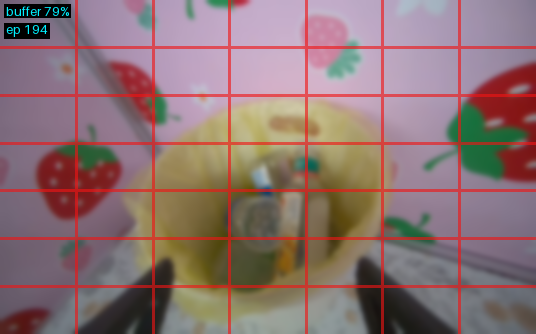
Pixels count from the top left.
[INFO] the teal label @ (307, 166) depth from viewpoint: 280 millimeters
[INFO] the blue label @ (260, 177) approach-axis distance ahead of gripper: 208 millimeters
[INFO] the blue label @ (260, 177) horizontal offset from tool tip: Left 4 millimeters
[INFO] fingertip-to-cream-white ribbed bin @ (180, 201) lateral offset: Left 116 millimeters
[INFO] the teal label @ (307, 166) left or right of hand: Right
